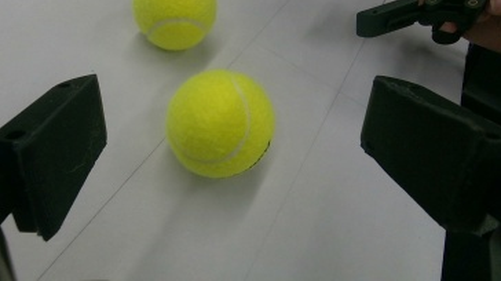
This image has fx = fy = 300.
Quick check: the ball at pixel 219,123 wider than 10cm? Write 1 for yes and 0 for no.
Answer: 0
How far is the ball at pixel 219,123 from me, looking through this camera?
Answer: Approximately 15.6cm.
